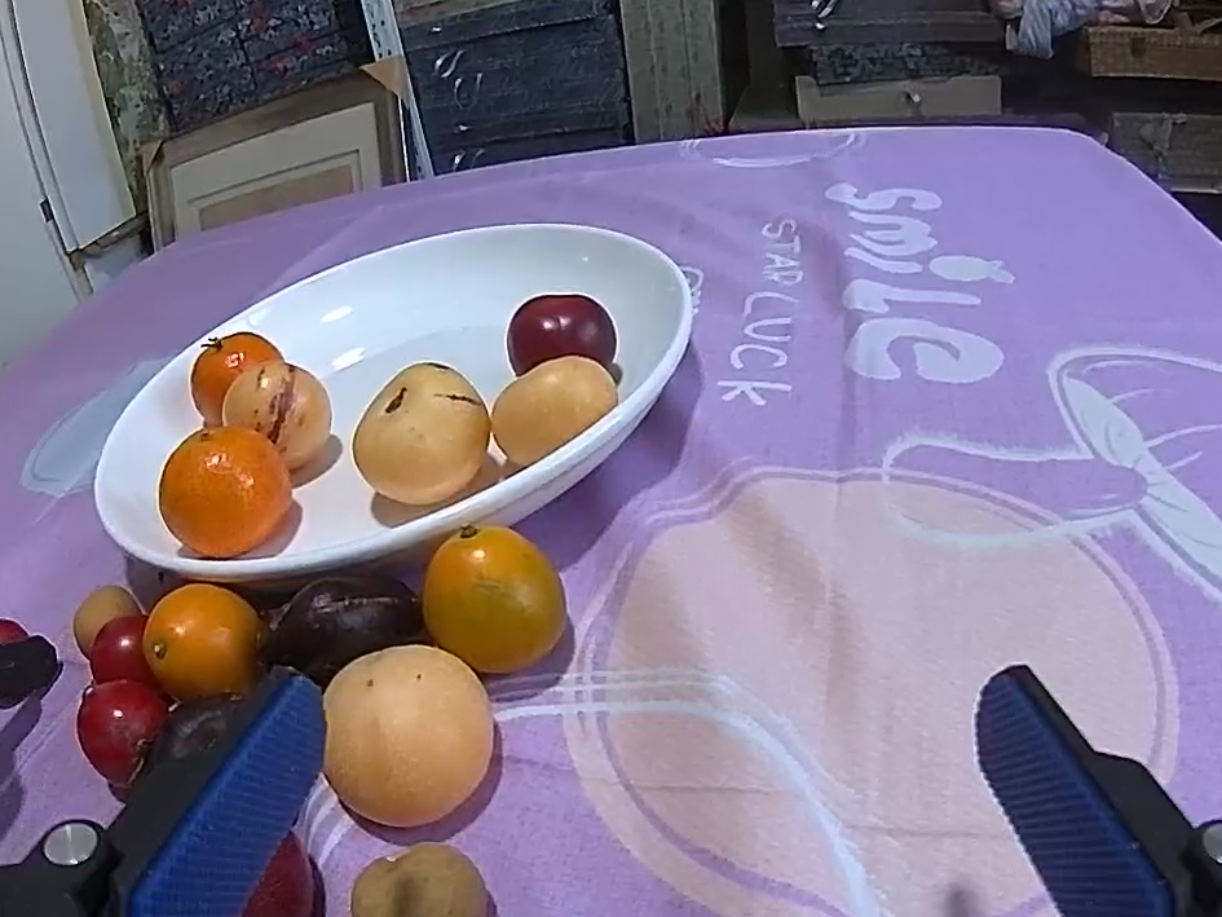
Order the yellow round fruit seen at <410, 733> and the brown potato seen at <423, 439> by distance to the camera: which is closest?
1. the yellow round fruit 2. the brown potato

1

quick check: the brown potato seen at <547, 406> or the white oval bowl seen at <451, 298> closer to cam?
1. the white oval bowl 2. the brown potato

2

